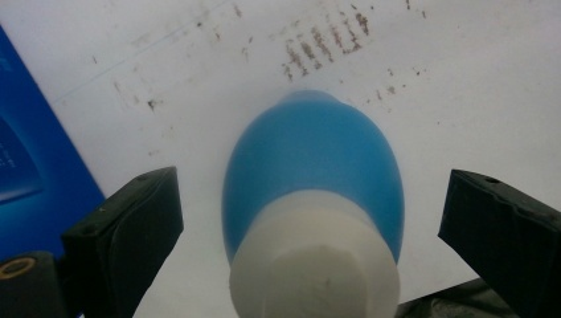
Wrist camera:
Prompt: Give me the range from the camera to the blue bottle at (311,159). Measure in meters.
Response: ~0.072 metres.

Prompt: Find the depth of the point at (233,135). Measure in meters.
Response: ~0.241 metres.

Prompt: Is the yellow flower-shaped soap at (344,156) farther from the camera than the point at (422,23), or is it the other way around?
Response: Not in view.

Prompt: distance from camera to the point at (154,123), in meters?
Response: ~0.244 metres.

